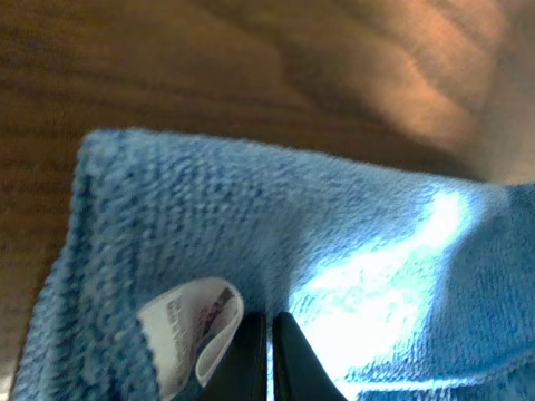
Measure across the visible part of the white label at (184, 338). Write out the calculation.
Real span ≈ 2.0 cm
Edges: (151, 349), (240, 322)
Apparent span = √((240 − 151)² + (349 − 322)²) = 93 px
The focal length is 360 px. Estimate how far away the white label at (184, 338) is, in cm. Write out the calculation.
Distance from the camera = focal length × real span / apparent span = 360 × 2.0 / 93 = 7.7 cm
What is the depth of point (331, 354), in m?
0.11
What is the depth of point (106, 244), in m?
0.07
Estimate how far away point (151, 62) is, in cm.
6.6
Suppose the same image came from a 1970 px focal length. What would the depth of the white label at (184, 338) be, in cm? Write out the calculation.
Distance from the camera = focal length × real span / apparent span = 1970 × 2.0 / 93 = 42.4 cm
